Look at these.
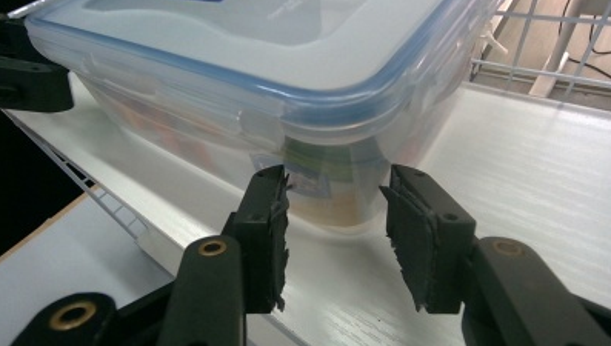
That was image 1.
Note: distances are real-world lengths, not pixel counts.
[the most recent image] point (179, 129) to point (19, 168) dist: 117.5 centimeters
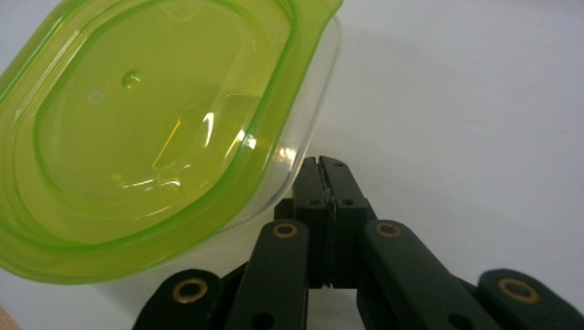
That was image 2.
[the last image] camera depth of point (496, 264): 10.2 centimeters
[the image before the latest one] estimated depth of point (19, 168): 100.6 centimeters
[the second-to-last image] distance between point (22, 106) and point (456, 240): 20.5 centimeters
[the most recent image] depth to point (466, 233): 10.8 centimeters
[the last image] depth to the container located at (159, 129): 14.7 centimeters
